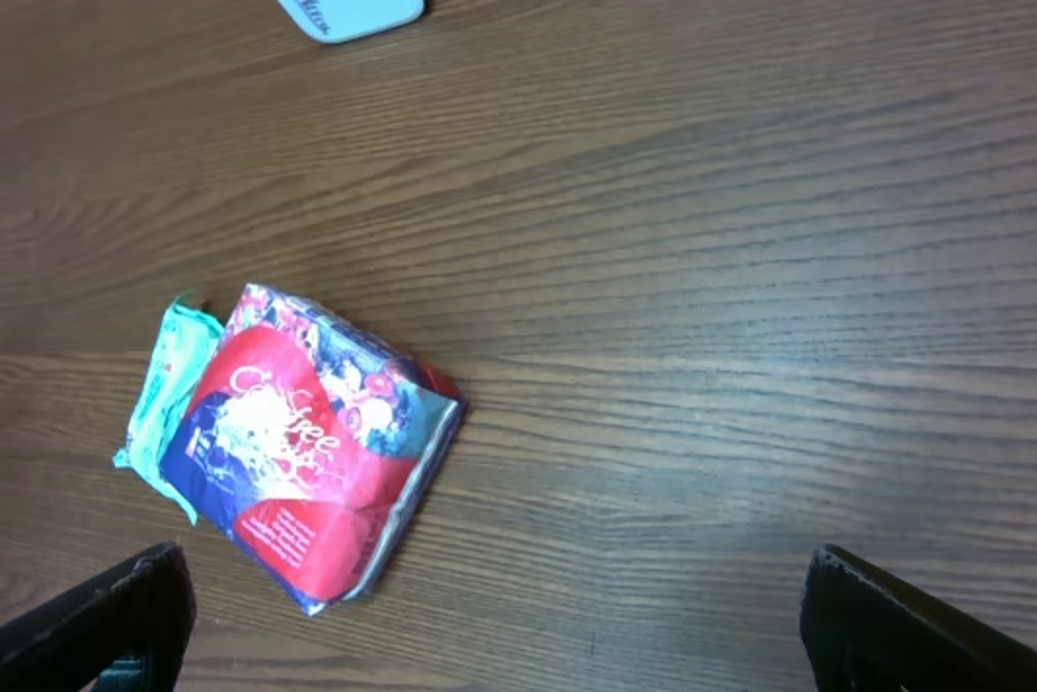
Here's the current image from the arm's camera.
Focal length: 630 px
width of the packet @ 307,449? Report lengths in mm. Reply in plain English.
Just about 130 millimetres.
